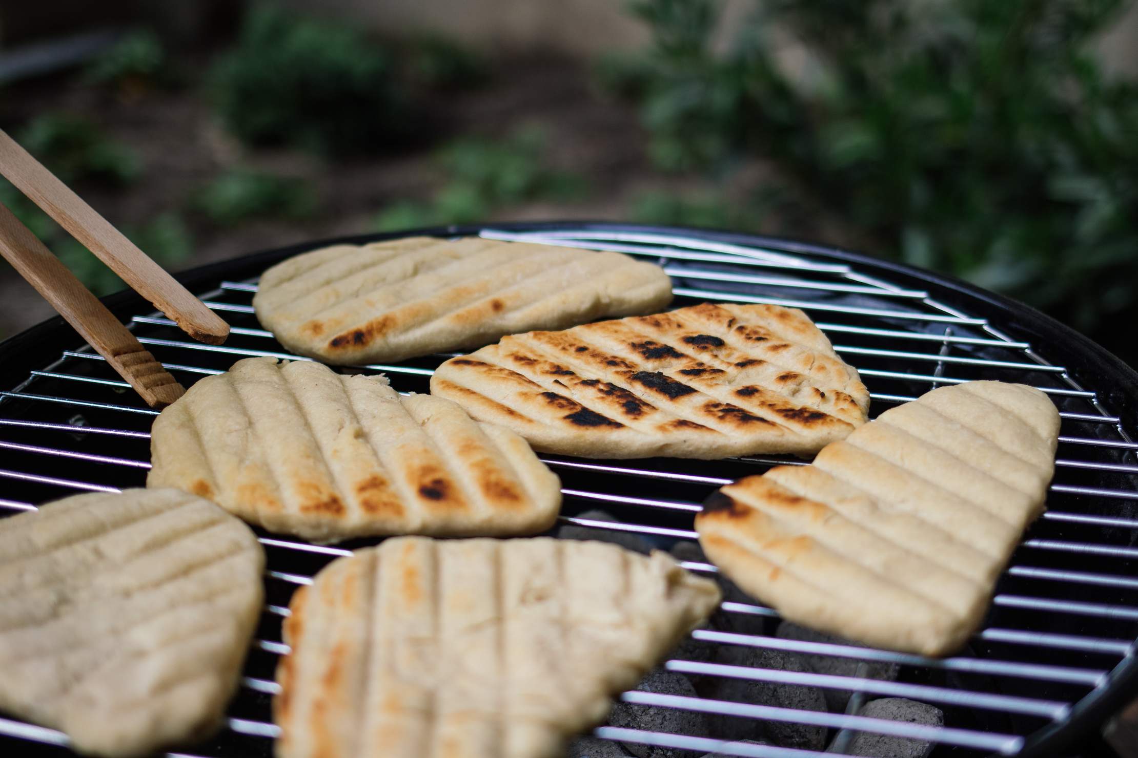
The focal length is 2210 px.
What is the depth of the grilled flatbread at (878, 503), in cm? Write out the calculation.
Endpoints: (715, 565), (1056, 407)
Actual size ≈ 12.2 cm
Apparent size = √((1056 - 715)² + (565 - 407)²) = 376 px
Depth = focal length × actual size / apparent size = 2210 × 12.2 / 376 = 71.7 cm
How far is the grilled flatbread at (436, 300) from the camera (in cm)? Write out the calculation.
Endpoints: (257, 318), (668, 276)
Actual size ≈ 15.7 cm
Apparent size = √((668 - 257)² + (318 - 276)²) = 413 px
Depth = focal length × actual size / apparent size = 2210 × 15.7 / 413 = 84.0 cm
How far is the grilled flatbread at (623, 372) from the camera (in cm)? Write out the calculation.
Endpoints: (429, 386), (866, 386)
Actual size ≈ 15.5 cm
Apparent size = 866 - 429 = 437 px
Depth = focal length × actual size / apparent size = 2210 × 15.5 / 437 = 78.4 cm
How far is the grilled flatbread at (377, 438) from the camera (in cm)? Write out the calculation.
Endpoints: (153, 420), (560, 509)
Actual size ≈ 14.0 cm
Apparent size = √((560 - 153)² + (509 - 420)²) = 417 px
Depth = focal length × actual size / apparent size = 2210 × 14.0 / 417 = 74.2 cm
